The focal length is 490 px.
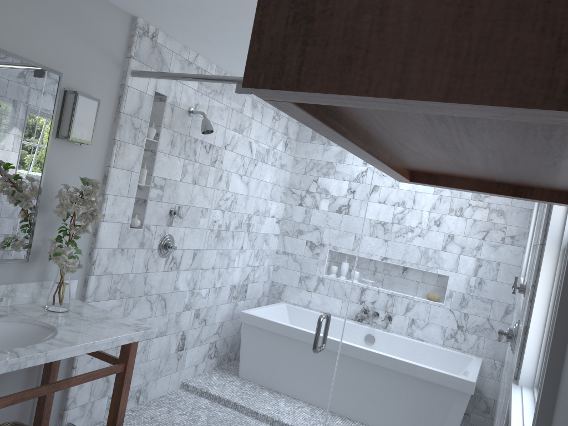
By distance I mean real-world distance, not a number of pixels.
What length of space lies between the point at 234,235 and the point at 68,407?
3.39 metres

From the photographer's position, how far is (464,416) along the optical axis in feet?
18.1

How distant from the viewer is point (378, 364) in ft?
16.3

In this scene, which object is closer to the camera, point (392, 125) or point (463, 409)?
point (392, 125)

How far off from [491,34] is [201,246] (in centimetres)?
555

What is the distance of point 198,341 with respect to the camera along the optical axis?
17.7 feet

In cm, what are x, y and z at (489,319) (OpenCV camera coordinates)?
(246, 128, 588)

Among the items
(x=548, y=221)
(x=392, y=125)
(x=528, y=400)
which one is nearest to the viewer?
(x=392, y=125)

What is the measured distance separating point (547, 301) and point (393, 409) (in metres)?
3.47

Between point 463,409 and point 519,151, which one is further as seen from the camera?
point 463,409

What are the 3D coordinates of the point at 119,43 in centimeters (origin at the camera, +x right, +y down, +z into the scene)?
(-94, -97, 282)

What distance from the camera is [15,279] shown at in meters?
2.49

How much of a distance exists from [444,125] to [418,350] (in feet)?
18.4

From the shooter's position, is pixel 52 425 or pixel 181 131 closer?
pixel 52 425

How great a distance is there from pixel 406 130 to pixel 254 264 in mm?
5726

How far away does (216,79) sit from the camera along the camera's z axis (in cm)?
262

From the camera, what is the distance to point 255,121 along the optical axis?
6.98m

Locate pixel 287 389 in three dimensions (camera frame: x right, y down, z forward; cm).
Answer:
(4, 181, 507)

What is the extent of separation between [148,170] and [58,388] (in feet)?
13.8

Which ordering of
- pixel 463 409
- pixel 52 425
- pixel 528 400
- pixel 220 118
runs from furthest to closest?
1. pixel 220 118
2. pixel 463 409
3. pixel 52 425
4. pixel 528 400

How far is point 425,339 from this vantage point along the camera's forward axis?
5.77 m

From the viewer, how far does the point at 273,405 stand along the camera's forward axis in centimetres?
480

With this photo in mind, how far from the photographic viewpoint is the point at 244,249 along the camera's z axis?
6.16 meters
